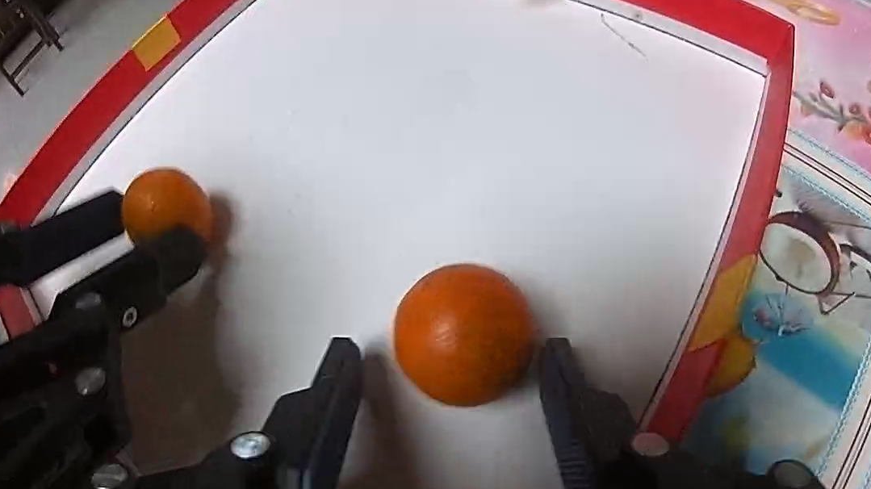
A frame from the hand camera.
Which direction in the image, down or up, should the red-rimmed white tray at [385, 106] be moved toward the brown round fruit at [462, 329]?
a: down b: up
-> a
Benchmarked against the brown round fruit at [462, 329], is the red-rimmed white tray at [385, 106] farther or closer from the viewer's standpoint?
a: closer b: farther
-> b
Is the brown round fruit at [462, 329] slimmer than 1.5 centimetres?
a: No b: Yes
-> a
